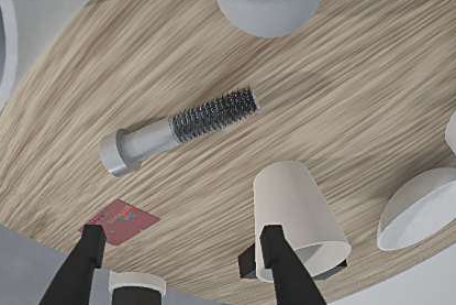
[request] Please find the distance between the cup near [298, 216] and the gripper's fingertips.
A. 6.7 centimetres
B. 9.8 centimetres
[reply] B
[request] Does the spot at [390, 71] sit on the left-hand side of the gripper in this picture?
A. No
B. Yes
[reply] A
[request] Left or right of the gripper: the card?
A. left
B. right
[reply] A
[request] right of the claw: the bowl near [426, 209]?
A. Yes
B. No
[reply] A
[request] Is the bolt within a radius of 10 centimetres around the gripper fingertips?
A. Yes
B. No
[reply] A
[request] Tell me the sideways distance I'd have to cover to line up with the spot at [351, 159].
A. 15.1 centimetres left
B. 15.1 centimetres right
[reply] B
